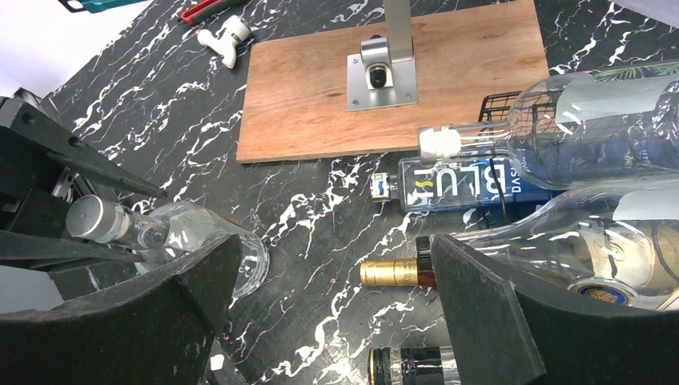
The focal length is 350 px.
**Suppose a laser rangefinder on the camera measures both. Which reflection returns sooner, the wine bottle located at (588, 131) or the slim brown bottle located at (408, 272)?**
The wine bottle.

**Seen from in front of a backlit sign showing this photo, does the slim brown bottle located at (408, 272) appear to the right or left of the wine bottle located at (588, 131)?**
Left.

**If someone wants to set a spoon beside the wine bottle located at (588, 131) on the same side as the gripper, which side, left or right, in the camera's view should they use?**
Left.

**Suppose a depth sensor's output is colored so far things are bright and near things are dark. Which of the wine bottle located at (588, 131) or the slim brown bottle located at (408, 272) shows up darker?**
The wine bottle.

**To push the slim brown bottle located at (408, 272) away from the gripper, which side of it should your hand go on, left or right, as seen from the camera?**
Left.

